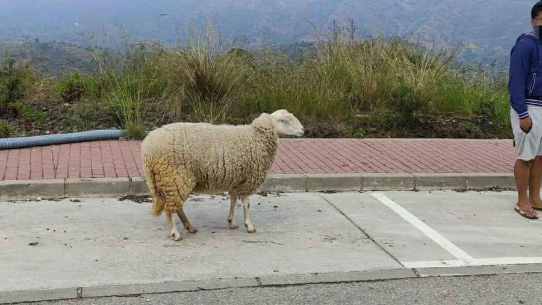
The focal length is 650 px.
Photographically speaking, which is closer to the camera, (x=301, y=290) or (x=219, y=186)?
(x=301, y=290)

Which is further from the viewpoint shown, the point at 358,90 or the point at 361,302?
the point at 358,90

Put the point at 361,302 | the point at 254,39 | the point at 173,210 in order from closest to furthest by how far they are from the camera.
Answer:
1. the point at 361,302
2. the point at 173,210
3. the point at 254,39

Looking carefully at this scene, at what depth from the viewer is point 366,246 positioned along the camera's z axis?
5.89 meters

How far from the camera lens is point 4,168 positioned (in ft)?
25.2

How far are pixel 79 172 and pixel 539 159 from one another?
523 cm

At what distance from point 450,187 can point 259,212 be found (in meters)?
2.83

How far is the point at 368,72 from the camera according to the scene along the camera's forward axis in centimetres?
1302

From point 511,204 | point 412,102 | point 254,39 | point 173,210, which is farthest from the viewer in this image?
point 254,39

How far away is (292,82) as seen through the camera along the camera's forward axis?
1195 centimetres

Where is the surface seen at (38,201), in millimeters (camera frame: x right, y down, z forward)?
(-2474, 523, 6934)

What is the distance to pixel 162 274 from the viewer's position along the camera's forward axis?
5.03m

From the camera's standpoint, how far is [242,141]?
604cm

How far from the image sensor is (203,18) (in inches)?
561

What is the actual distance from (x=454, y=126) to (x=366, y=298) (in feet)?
25.2

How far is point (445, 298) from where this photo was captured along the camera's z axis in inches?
188

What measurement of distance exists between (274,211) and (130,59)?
6.61 m

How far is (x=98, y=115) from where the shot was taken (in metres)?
11.0

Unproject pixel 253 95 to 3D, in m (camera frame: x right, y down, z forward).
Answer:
(-0.31, -1.02, 11.65)

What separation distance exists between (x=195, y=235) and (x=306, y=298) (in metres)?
1.71

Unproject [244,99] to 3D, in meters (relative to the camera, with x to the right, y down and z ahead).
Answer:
(-0.47, -0.94, 11.52)

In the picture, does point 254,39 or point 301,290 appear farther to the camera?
point 254,39

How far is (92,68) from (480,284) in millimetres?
9703
